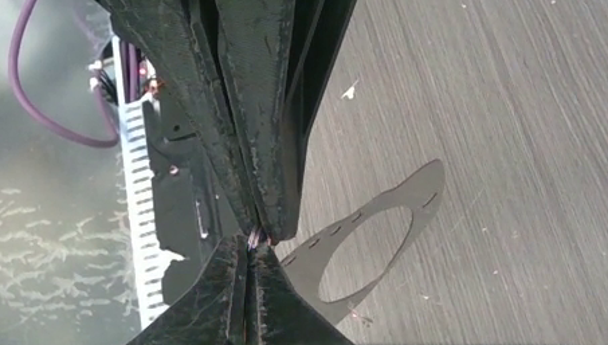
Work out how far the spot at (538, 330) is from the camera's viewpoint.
44.2cm.
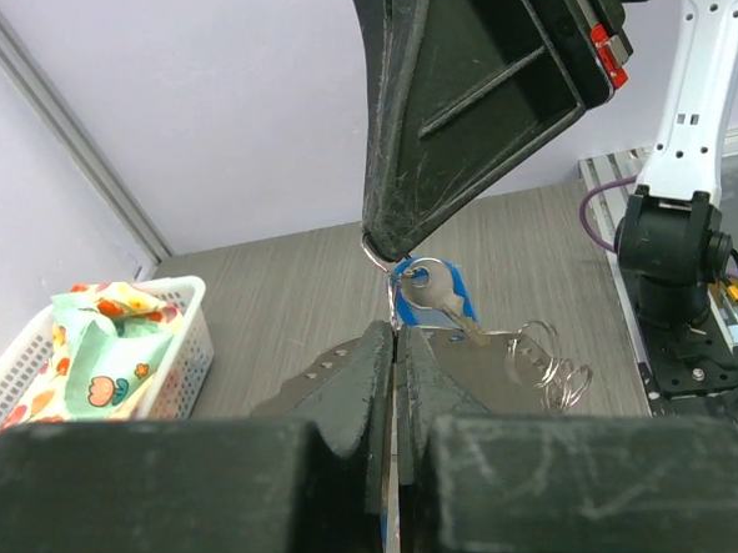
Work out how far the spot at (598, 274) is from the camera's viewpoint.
60.7cm.
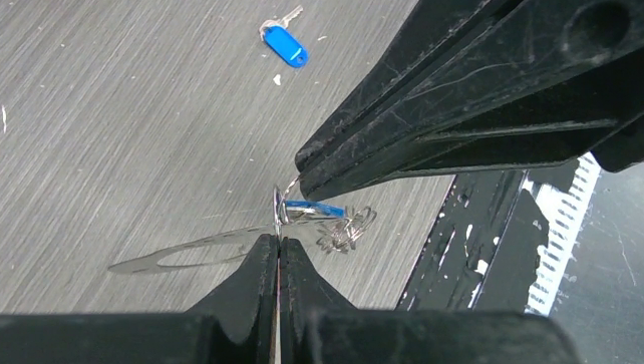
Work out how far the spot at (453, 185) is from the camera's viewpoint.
42.0cm.
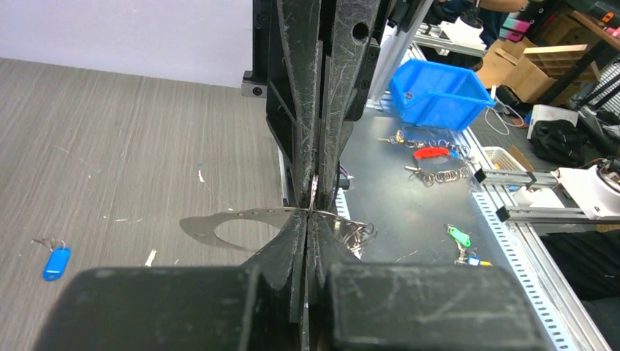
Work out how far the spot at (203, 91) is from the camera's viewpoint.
74.1cm.
